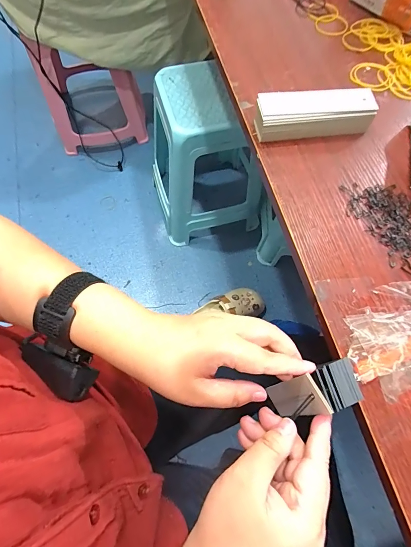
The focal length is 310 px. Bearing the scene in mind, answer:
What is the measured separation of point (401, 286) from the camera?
280 mm

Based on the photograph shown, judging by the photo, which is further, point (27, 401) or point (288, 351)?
point (288, 351)

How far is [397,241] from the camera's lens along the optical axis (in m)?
0.299

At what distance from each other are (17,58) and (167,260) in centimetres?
117.9

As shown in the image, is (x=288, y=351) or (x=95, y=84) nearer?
(x=288, y=351)

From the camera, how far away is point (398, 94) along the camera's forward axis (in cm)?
38.9

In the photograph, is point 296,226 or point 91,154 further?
point 91,154

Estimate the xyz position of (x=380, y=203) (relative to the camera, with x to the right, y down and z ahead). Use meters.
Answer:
(0.179, -0.071, 0.316)

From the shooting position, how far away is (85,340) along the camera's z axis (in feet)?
0.830

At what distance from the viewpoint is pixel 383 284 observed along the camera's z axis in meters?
0.281

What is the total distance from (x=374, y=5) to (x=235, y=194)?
77.5cm

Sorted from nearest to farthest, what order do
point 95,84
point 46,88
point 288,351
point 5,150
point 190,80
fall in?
point 288,351 → point 190,80 → point 46,88 → point 5,150 → point 95,84

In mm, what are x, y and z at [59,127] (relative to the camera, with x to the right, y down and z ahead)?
(-546, -545, 1156)

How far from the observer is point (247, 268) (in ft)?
3.634

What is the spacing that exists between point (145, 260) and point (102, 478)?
862 millimetres

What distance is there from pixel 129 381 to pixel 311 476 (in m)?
0.241

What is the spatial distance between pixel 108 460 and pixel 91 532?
6.5cm

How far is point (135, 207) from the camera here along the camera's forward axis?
3.843 feet

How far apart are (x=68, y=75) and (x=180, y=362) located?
5.216ft

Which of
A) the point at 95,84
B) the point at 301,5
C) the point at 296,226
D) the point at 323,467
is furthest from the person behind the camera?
the point at 95,84

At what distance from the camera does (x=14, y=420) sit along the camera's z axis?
190mm

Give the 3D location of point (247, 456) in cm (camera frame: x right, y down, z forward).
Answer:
(2.9, 12.6, 21.4)

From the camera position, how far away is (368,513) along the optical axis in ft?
2.770
